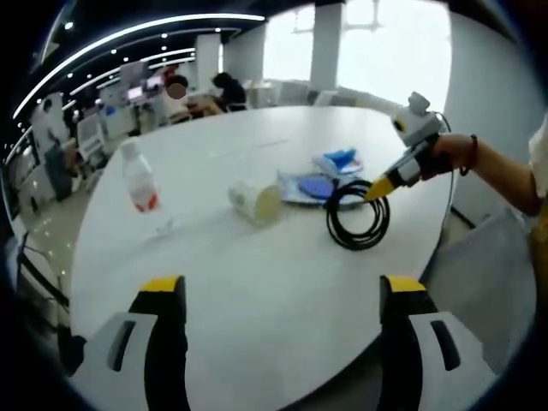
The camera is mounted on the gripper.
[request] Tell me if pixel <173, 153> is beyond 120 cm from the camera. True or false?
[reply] false
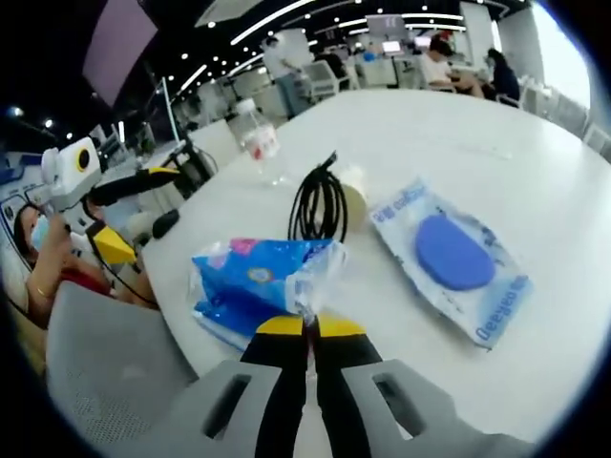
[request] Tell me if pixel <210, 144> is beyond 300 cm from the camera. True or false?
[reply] false
